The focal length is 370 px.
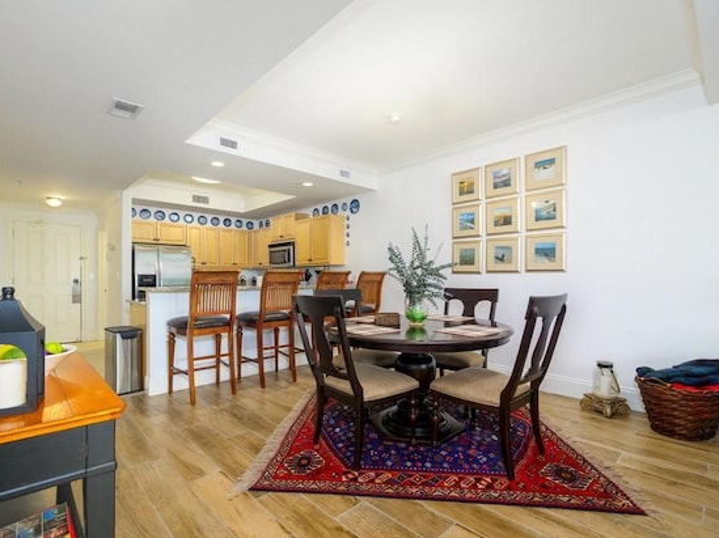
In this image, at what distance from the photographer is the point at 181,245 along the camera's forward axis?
6.01 m

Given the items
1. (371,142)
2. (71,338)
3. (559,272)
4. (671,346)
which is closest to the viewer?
(671,346)

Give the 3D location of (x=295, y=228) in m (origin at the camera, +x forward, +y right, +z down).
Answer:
(5.78, -1.01, -0.63)

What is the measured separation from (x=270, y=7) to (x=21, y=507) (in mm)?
2385

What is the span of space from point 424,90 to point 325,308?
193 cm

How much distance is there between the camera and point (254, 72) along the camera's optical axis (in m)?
2.15

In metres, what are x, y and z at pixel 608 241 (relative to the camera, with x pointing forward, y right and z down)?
(3.08, 2.03, -0.22)

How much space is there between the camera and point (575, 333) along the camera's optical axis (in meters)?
3.26

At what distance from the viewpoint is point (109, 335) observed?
3.50 metres

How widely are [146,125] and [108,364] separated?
2.31m

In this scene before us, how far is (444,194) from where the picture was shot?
13.7 ft

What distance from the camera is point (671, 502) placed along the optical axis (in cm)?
175

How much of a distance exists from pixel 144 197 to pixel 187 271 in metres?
1.25

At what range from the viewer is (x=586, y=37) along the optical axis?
7.41 feet

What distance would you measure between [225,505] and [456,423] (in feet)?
5.03

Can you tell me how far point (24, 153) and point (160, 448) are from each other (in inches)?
124

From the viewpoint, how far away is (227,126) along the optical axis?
3420mm

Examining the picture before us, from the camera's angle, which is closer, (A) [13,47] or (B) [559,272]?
(A) [13,47]

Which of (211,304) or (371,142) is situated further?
(371,142)

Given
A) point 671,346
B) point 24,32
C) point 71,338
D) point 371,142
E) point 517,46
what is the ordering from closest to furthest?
point 24,32, point 517,46, point 671,346, point 371,142, point 71,338

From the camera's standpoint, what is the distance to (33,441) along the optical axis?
2.80ft

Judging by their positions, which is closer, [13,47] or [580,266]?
[13,47]

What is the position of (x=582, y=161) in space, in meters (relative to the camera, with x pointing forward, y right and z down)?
(3.22, 1.90, -0.92)
